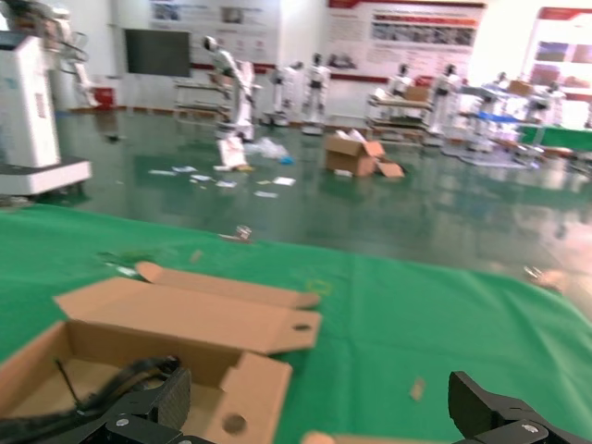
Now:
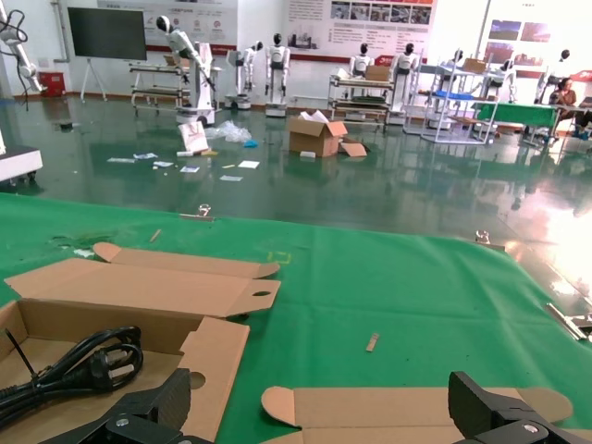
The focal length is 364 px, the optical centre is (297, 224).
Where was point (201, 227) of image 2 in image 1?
[239, 249]
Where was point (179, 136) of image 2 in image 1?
[217, 151]
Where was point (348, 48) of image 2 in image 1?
[387, 68]
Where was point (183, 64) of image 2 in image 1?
[225, 81]
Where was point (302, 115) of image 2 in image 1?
[339, 134]
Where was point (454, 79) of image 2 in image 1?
[496, 100]
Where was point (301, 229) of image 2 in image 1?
[340, 257]
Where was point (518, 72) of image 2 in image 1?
[566, 95]
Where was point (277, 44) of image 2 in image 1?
[316, 64]
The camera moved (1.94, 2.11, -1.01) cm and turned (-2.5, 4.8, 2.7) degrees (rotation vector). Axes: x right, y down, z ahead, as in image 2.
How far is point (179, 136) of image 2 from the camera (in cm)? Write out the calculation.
Same point in image 1: (217, 151)
Lens distortion: small
Without the rotation = (217, 151) rotated by (2.5, -4.8, -2.7) degrees = (180, 137)
Disparity in x = 180 - 179 = 1 px, too small to triangulate
Estimated depth: about 463.2 cm
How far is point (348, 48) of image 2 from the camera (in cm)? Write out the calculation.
Same point in image 1: (387, 68)
Lens distortion: small
Without the rotation = (387, 68) rotated by (2.5, -4.8, -2.7) degrees = (349, 48)
Disparity in x = 349 - 348 = 1 px, too small to triangulate
Estimated depth: about 568.6 cm
